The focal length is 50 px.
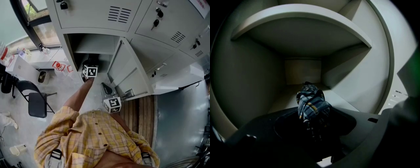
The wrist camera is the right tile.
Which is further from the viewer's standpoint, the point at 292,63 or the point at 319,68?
the point at 319,68

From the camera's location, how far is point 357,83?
0.426 ft

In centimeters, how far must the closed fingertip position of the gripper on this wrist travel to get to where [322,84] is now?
27.5

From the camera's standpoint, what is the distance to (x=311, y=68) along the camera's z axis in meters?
0.38

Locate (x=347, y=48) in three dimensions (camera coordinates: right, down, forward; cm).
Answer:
(12.3, -13.1, 14.5)

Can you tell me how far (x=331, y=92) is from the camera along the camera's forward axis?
24.3 centimetres

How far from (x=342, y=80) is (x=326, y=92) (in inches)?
3.86

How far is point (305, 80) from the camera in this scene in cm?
39.4

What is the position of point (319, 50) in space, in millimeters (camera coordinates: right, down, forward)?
(19, -155, 210)

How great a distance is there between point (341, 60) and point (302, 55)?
235 millimetres

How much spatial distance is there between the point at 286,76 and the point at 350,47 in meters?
0.42

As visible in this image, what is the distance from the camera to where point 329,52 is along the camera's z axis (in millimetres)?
224

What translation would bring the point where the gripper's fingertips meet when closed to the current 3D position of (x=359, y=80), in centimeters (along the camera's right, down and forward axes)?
(12.6, -6.1, 1.1)

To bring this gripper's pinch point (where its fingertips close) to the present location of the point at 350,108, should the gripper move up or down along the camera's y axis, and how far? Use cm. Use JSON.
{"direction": "down", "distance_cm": 2.9}

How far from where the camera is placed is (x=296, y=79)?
37.5cm

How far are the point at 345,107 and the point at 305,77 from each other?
331mm

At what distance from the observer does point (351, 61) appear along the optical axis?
5.59 inches

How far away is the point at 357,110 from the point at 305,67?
1.273 ft

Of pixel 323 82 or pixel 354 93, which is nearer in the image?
pixel 354 93

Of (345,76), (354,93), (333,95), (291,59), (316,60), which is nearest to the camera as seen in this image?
(354,93)

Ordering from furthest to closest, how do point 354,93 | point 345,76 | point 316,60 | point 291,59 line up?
point 316,60 → point 291,59 → point 345,76 → point 354,93

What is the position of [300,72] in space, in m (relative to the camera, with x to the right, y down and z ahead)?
(-0.116, -0.082, 0.367)

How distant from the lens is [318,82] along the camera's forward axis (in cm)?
42.3

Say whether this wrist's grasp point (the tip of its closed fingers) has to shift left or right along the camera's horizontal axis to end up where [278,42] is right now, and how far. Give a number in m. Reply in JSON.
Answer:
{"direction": "left", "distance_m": 0.123}

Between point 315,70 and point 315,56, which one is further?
point 315,70

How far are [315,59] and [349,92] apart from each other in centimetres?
32.6

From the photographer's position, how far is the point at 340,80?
0.20 meters
